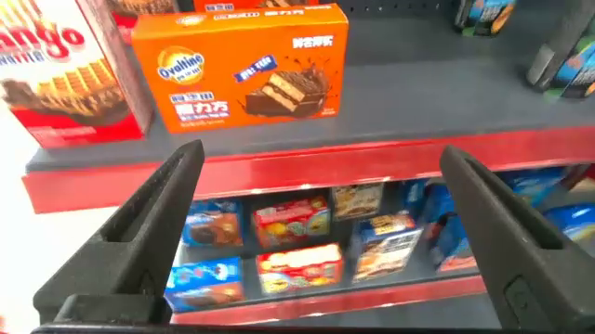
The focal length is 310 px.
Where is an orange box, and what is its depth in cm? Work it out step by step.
Location: (243, 66)
Opposite edges: (145, 75), (343, 62)
Size in pixels = sqrt((343 - 145)^2 + (75 - 62)^2) = 198 px
Physical size ≈ 16.3 cm
Depth = focal length * physical size / size in pixels = 310 * 16.3 / 198 = 25.5 cm
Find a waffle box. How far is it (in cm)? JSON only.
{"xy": [71, 93], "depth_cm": 24.4}
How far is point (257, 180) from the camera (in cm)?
28.5
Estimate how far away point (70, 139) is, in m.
0.274
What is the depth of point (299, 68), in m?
0.263
